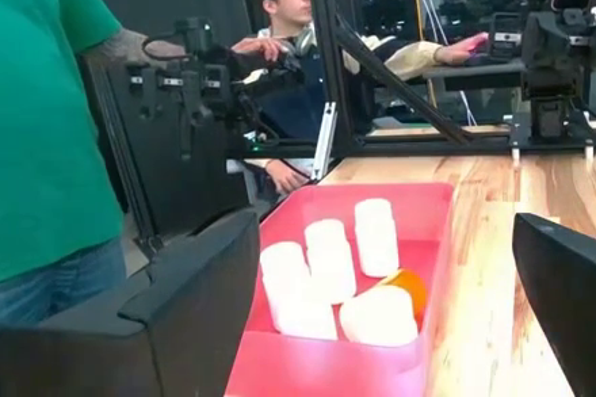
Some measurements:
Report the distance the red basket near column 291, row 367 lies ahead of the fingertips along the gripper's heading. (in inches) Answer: About 4.7 inches.
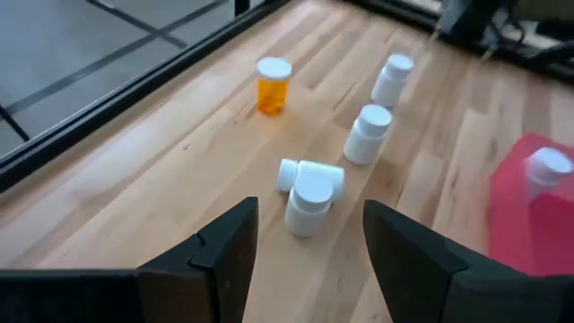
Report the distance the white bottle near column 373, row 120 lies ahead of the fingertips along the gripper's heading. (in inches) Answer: About 8.8 inches.
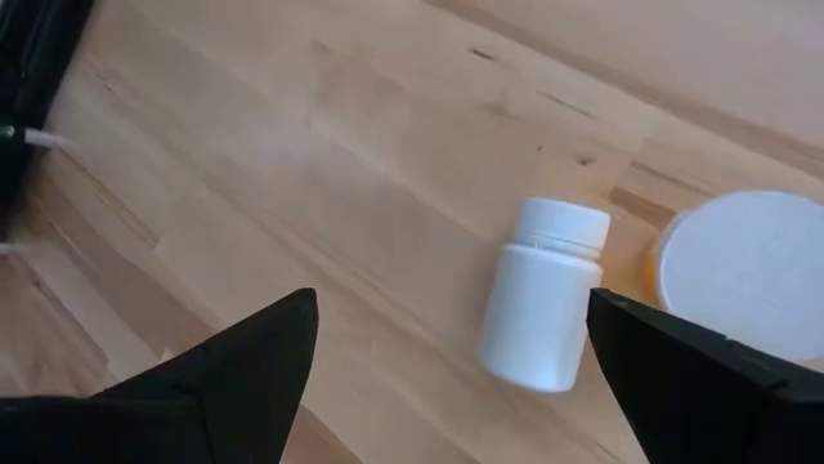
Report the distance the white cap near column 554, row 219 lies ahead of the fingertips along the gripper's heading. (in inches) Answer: About 2.0 inches.
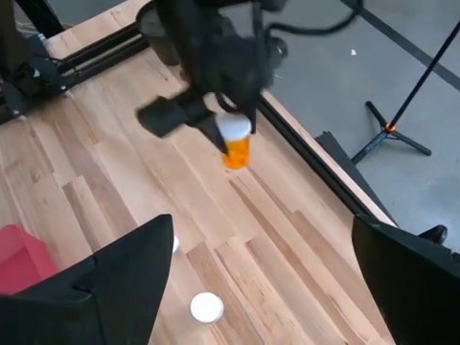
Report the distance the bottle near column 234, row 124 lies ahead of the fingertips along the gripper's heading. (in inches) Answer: About 10.8 inches.
